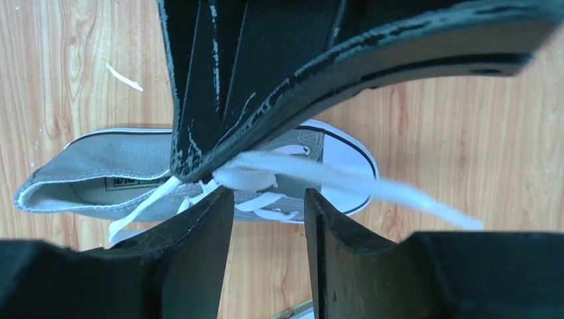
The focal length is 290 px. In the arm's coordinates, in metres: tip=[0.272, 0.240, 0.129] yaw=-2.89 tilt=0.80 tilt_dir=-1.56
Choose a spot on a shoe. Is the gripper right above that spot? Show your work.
Shoe: at (108, 171)
Going straight down, the gripper lands at: (244, 164)
Offset right in the image: about -0.097 m
Offset up in the image: about 0.005 m (measured in the arm's xy plane; from this camera angle, the point appears below the landing spot)
Image right, in the arm's axes = (cos(yaw), sin(yaw)) = (cos(-2.89), sin(-2.89)) = (-0.969, -0.249)
Image up, in the arm's axes = (-sin(yaw), cos(yaw)) = (0.249, -0.969)
Move = offset right * image right + offset up * image up = -0.097 * (-0.969, -0.249) + 0.005 * (0.249, -0.969) = (0.095, 0.019) m
New position = tip + move = (0.272, 0.240) + (0.095, 0.019) = (0.367, 0.259) m
Distance to move = sqrt(0.095^2 + 0.019^2) = 0.097 m
Lined up (within 0.02 m)? 0.097 >= 0.02, so no
